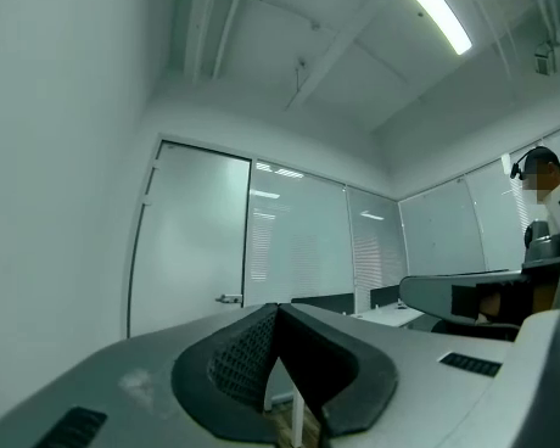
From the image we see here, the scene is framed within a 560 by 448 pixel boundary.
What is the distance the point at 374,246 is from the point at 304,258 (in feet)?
3.770

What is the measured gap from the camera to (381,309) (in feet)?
6.631

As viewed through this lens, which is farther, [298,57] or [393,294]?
[393,294]

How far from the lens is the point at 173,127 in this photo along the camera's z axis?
1479 mm

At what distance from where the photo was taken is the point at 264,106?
202.6 cm

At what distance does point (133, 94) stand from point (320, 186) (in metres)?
2.116

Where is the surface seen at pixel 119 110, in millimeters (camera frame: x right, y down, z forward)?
(-1186, -838, 949)

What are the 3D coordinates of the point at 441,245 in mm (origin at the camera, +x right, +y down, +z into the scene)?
(2300, 326, 2162)

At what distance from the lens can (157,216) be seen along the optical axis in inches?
52.19

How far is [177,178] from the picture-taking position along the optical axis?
4.752 feet

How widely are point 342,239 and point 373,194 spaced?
3.305 ft

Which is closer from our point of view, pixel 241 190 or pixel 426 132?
pixel 241 190

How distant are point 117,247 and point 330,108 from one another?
321.9 centimetres

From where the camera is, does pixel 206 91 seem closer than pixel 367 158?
Yes

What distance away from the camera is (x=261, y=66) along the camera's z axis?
184.2cm

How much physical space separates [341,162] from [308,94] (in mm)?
1020

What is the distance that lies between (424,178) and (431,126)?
84.5cm

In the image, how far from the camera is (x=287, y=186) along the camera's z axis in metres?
1.939

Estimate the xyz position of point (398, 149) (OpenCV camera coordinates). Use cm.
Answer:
(206.5, -127.4, 274.5)

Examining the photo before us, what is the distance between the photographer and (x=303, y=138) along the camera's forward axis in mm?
2187

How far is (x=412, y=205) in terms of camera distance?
8.670 ft
